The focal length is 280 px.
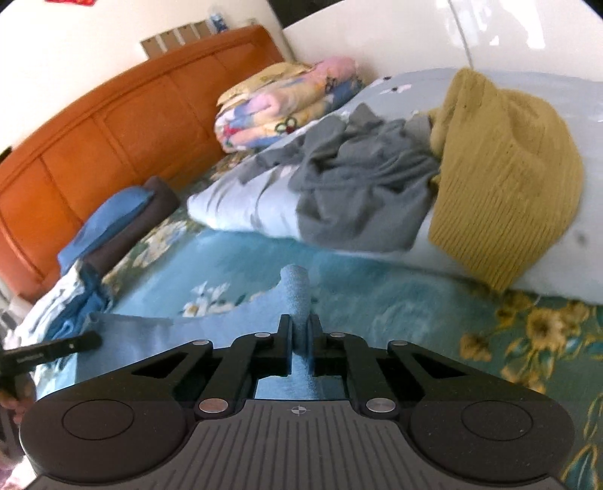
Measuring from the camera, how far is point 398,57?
1.140 m

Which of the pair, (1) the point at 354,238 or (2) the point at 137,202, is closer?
(1) the point at 354,238

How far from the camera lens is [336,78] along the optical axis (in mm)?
1002

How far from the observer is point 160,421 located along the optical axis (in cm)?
4.9

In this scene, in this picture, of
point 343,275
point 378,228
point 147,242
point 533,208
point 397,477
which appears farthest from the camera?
point 147,242

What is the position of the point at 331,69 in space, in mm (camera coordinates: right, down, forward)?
(140, -805, 1001)

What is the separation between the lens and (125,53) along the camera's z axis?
0.884 m

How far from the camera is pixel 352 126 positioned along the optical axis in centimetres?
46.0

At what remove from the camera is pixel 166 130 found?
98.9cm

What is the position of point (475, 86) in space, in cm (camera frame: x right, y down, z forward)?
(16.8, -16.2, 19.1)

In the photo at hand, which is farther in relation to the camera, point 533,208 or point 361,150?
point 361,150

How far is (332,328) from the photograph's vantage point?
274 millimetres

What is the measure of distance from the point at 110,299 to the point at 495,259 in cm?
70.0

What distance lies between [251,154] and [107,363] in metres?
0.904

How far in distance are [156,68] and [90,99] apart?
12.82 inches

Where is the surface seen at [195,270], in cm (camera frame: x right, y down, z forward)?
(-19.3, 2.3, 50.7)

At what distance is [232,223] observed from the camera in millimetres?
510

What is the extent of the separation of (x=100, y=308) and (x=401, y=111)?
893 mm

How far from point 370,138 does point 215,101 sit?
40.55 inches

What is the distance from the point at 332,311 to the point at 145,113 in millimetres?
1113

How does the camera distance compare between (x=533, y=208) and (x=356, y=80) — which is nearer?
(x=533, y=208)

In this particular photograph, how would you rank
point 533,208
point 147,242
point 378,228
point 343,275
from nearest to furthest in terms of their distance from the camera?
point 533,208, point 378,228, point 343,275, point 147,242

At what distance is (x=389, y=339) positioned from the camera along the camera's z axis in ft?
0.770
